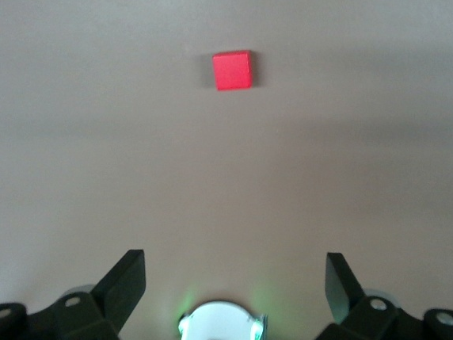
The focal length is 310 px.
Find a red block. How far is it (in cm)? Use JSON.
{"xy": [232, 66], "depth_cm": 42.5}
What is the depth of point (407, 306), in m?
0.647
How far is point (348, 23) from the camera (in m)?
0.443
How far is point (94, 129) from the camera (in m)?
0.526
